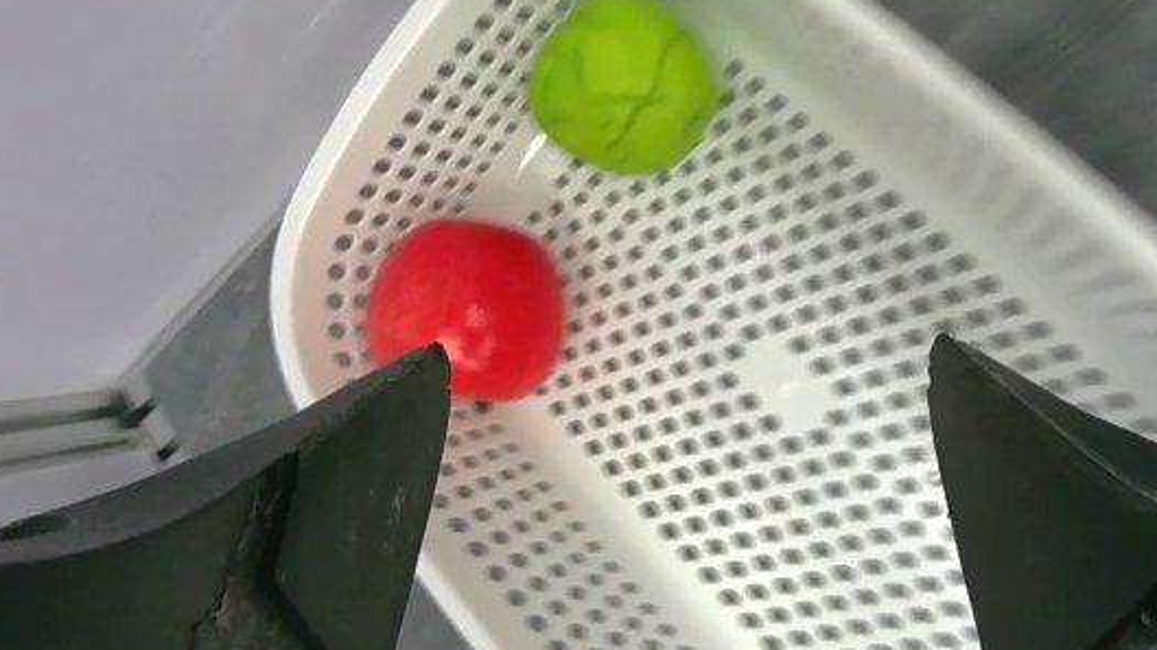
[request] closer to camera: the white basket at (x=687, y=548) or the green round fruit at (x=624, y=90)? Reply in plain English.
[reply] Comparing how far the white basket at (x=687, y=548) and the green round fruit at (x=624, y=90) are from the camera, the nearer is the green round fruit.
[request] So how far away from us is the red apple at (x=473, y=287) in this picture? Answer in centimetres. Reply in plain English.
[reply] The distance between the lens and the red apple at (x=473, y=287) is 31.3 cm.
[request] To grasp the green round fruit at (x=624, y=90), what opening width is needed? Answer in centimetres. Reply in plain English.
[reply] To fit around the green round fruit at (x=624, y=90), the fingers should spread 6.4 cm.
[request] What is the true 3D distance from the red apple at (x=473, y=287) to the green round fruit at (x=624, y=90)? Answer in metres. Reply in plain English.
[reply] Straight-line distance, the red apple at (x=473, y=287) to the green round fruit at (x=624, y=90): 0.090 m.
